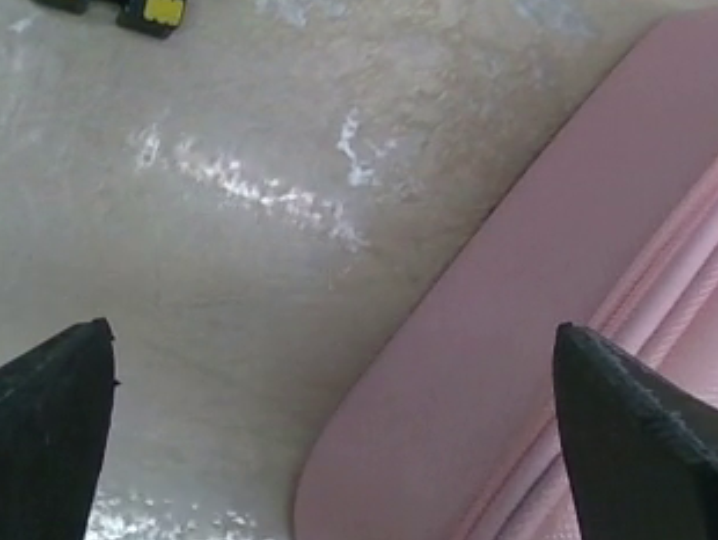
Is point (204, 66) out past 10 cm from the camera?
Yes

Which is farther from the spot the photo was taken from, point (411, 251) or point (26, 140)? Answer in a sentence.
It would be point (411, 251).

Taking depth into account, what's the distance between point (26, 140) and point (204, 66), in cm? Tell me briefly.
Estimated: 4.9 cm.

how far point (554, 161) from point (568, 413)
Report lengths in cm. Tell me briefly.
About 13.2 cm.

